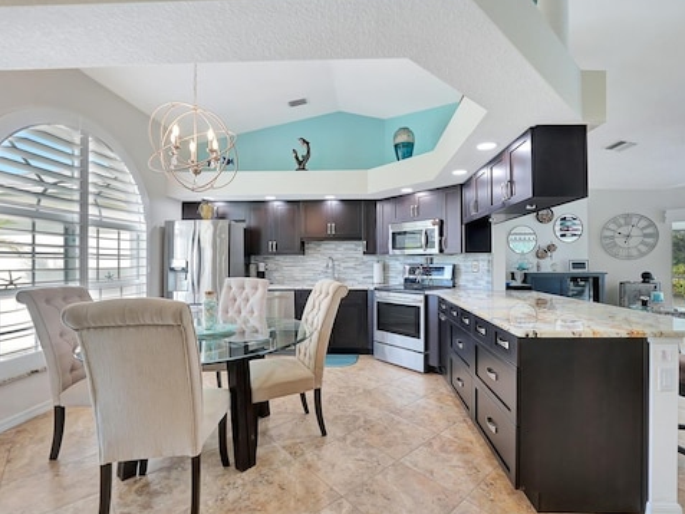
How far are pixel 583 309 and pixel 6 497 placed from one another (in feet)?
11.6

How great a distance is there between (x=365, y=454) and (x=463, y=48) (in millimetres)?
2247

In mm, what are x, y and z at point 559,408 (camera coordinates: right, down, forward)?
(1075, 751, 1533)

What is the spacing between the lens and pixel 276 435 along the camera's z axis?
2.28 m

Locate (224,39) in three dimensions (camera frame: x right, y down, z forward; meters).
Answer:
(-0.48, -0.89, 1.40)

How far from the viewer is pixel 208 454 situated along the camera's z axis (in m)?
2.09

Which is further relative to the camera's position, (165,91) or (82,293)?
(165,91)

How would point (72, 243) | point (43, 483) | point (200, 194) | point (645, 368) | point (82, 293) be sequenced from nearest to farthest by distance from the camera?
point (645, 368)
point (43, 483)
point (82, 293)
point (72, 243)
point (200, 194)

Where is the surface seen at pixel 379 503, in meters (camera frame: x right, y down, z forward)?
(0.19, 1.25, 1.59)

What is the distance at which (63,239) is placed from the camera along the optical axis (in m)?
2.96

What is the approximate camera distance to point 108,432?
1.43m

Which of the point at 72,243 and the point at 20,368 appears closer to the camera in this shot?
the point at 20,368

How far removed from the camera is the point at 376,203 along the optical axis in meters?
4.52

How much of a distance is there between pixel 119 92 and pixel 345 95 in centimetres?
253

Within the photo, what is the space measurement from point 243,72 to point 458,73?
278 centimetres

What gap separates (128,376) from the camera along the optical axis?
1392 millimetres

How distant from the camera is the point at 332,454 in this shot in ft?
6.65

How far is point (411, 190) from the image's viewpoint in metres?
4.02

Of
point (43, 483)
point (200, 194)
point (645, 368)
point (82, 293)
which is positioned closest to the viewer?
point (645, 368)

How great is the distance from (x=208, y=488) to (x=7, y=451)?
150cm

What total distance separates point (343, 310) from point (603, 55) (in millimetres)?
3403

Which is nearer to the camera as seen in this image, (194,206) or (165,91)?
(165,91)

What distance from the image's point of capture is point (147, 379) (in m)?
1.40
